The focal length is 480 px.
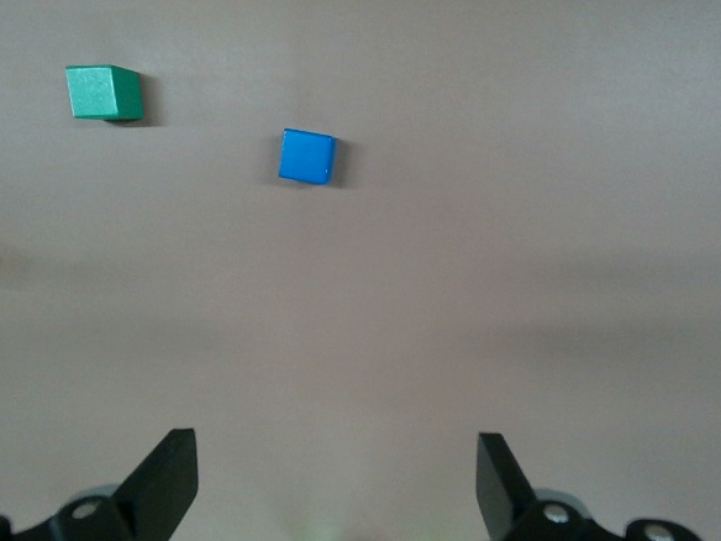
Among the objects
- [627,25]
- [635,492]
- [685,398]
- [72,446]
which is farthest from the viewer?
[72,446]

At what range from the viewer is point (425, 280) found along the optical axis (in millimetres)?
557

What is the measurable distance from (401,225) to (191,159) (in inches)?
9.76

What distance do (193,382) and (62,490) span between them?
0.866 ft

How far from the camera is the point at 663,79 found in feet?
1.593

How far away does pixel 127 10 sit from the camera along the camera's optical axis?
0.507 m

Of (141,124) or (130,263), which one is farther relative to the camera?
(130,263)

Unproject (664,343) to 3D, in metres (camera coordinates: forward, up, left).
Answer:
(0.556, -0.088, -0.363)

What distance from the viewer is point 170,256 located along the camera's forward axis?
57.2 centimetres

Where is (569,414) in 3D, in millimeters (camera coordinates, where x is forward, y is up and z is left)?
(587, -180, -261)

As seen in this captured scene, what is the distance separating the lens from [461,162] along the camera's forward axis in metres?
0.521

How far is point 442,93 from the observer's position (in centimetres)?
50.5

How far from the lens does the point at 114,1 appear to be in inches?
19.91

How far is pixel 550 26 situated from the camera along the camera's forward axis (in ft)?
1.580

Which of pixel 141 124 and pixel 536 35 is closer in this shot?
pixel 536 35

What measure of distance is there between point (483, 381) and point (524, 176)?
0.250 meters

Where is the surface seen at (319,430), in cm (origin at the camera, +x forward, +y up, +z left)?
(61.6, -20.6, 5.3)

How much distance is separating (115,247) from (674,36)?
656 mm

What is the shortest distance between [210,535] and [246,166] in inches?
20.13

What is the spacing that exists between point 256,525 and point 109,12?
655 mm

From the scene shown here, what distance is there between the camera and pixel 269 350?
0.593m

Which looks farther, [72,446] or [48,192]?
[72,446]

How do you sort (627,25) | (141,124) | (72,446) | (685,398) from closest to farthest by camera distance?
(627,25) → (141,124) → (685,398) → (72,446)
